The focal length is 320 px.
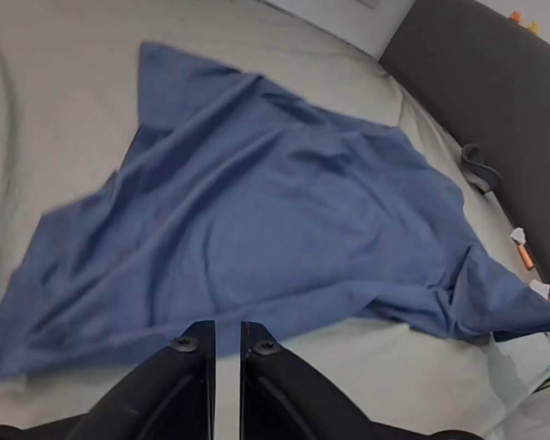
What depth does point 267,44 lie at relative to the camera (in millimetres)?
695

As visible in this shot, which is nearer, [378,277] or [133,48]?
[378,277]

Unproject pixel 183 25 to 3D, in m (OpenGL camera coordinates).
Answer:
(-0.180, 0.403, -0.551)

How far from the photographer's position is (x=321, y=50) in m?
0.913

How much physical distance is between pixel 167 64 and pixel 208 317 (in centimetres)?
36.9

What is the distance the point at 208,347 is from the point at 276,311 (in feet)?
0.492

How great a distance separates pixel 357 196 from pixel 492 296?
22.1 cm

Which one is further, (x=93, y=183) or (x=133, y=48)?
(x=133, y=48)

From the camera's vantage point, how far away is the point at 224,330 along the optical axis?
0.697 feet

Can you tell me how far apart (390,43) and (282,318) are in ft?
5.169

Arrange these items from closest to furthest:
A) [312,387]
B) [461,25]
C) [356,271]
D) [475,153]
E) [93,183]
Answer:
[312,387] → [93,183] → [356,271] → [475,153] → [461,25]

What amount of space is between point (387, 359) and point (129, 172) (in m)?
0.283

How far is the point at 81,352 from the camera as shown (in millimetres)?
151

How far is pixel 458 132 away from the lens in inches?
39.17

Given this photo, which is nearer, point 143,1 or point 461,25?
point 143,1

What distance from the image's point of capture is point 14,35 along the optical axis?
284 mm

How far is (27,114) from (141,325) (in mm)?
236

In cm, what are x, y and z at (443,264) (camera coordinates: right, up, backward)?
(23.2, -6.5, -40.0)

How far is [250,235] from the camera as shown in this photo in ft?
0.927

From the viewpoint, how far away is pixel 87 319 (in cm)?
16.9

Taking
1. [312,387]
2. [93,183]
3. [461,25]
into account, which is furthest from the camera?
[461,25]

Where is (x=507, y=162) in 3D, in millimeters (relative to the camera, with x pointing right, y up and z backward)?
(727, 153, -809)

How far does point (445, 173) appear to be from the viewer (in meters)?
0.716
